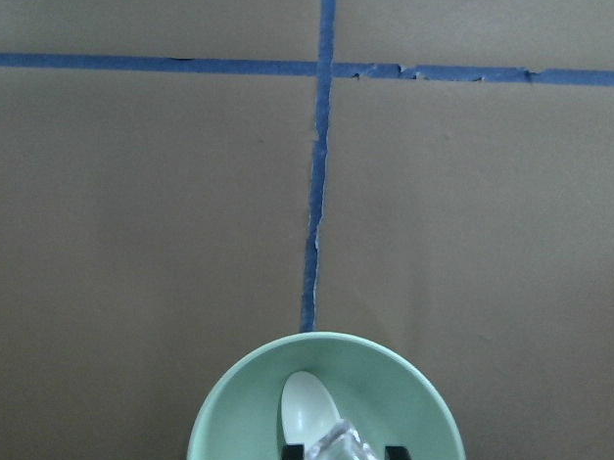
The picture puts the spot at pixel x=144, y=210 at a depth of 297mm.
The estimated depth of the spot at pixel x=544, y=76 from the camera is 285mm.
The spot at pixel x=544, y=129 lies at roughly 282mm from the camera.
